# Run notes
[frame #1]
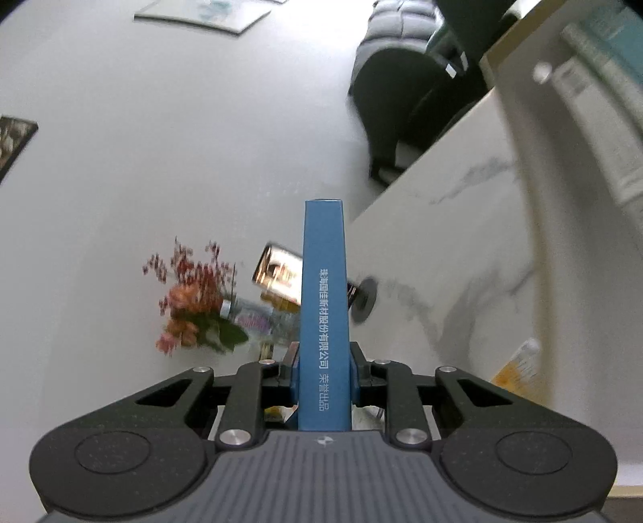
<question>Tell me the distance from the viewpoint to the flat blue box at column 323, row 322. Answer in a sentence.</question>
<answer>The camera sees the flat blue box at column 323, row 322 at a depth of 4.8 inches.</answer>
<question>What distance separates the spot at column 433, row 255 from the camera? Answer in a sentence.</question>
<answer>The distance from the camera to the spot at column 433, row 255 is 14.9 inches.</answer>
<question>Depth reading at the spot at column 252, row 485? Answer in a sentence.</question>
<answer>In camera coordinates, the spot at column 252, row 485 has a depth of 1.7 inches.</answer>
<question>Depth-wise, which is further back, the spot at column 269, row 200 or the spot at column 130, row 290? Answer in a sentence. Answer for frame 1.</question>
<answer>Looking at the spot at column 269, row 200 and the spot at column 130, row 290, the one further back is the spot at column 269, row 200.</answer>
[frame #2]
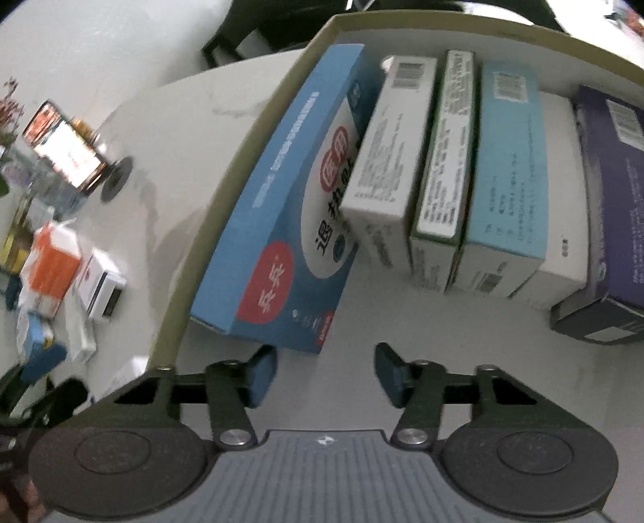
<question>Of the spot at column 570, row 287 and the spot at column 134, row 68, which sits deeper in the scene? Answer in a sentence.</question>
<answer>Between the spot at column 570, row 287 and the spot at column 134, row 68, the one lying at greater depth is the spot at column 134, row 68.</answer>
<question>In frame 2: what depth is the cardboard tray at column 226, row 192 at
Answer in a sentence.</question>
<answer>The cardboard tray at column 226, row 192 sits 4.9 inches from the camera.</answer>
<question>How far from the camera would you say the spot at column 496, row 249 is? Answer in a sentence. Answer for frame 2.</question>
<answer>Along the camera's viewing axis, the spot at column 496, row 249 is 4.4 inches out.</answer>
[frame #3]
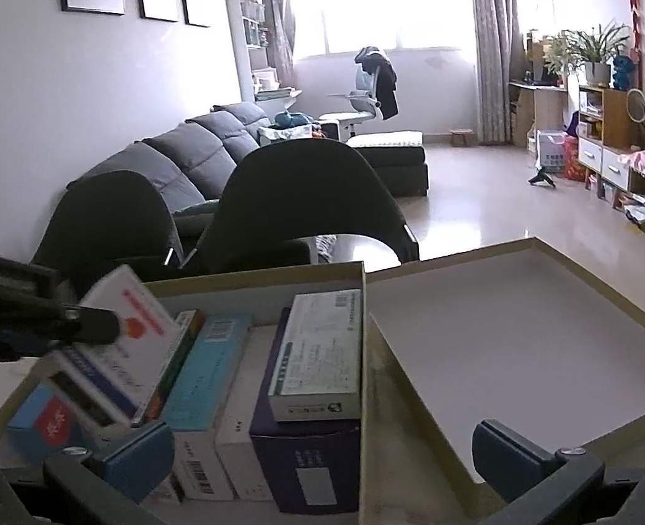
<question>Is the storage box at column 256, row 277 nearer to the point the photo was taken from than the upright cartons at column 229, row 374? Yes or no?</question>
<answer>No.</answer>
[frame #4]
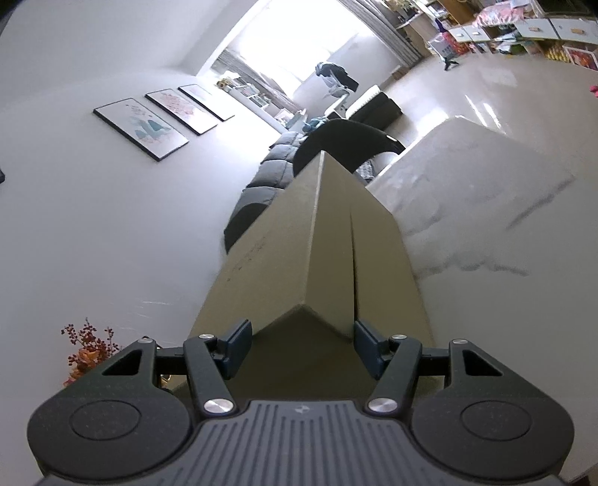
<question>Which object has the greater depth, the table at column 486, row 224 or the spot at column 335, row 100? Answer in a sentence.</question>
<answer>Of the table at column 486, row 224 and the spot at column 335, row 100, the one with the larger depth is the spot at column 335, row 100.</answer>
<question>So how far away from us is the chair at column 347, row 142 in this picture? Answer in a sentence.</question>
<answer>As far as I can tell, the chair at column 347, row 142 is 41.5 inches from the camera.</answer>
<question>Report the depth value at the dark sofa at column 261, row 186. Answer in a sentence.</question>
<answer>Seen from the camera, the dark sofa at column 261, row 186 lies at a depth of 79.3 inches.</answer>
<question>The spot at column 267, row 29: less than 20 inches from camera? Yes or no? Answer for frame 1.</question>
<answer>No.</answer>
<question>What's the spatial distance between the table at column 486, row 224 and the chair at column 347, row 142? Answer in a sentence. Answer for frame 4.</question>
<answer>The straight-line distance between the table at column 486, row 224 and the chair at column 347, row 142 is 35.5 inches.</answer>
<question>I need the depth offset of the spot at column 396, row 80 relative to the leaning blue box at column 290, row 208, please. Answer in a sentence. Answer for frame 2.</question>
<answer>The depth of the spot at column 396, row 80 exceeds that of the leaning blue box at column 290, row 208 by 1.1 inches.</answer>
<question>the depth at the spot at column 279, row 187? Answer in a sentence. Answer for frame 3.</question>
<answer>From where the picture was taken, the spot at column 279, row 187 is about 43.3 inches away.</answer>
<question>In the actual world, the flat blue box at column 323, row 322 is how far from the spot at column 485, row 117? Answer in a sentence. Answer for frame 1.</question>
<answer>The 3D distance between the flat blue box at column 323, row 322 and the spot at column 485, row 117 comes to 15.3 inches.</answer>
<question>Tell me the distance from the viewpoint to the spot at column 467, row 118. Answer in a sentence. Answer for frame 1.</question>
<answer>The spot at column 467, row 118 sits 14.7 inches from the camera.</answer>
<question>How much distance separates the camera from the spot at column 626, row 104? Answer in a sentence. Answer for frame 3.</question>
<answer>The spot at column 626, row 104 sits 95.5 inches from the camera.</answer>
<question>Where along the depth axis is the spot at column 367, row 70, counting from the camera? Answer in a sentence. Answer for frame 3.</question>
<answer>The depth of the spot at column 367, row 70 is 157.0 inches.</answer>
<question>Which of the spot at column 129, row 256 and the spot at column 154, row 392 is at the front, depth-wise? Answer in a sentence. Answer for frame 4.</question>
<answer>Of the spot at column 129, row 256 and the spot at column 154, row 392, the lower depth value goes to the spot at column 154, row 392.</answer>
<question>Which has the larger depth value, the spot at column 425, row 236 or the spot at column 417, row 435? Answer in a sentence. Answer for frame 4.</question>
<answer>From the camera's viewpoint, the farther of the spot at column 425, row 236 and the spot at column 417, row 435 is the spot at column 425, row 236.</answer>
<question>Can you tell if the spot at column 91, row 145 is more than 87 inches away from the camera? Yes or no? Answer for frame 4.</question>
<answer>No.</answer>
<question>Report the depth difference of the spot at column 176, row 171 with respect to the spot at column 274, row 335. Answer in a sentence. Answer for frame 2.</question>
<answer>Subtracting the depth of the spot at column 274, row 335 from that of the spot at column 176, row 171 gives 7.4 inches.</answer>
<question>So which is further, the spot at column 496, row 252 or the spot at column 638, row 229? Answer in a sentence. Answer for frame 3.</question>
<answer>Between the spot at column 496, row 252 and the spot at column 638, row 229, the greater distance from the camera belongs to the spot at column 638, row 229.</answer>
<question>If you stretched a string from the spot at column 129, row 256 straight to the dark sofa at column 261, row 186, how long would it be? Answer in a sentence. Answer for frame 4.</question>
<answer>The straight-line distance between the spot at column 129, row 256 and the dark sofa at column 261, row 186 is 45.7 inches.</answer>
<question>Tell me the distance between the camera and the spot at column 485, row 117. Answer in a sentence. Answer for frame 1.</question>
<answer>As far as I can tell, the spot at column 485, row 117 is 13.0 inches from the camera.</answer>
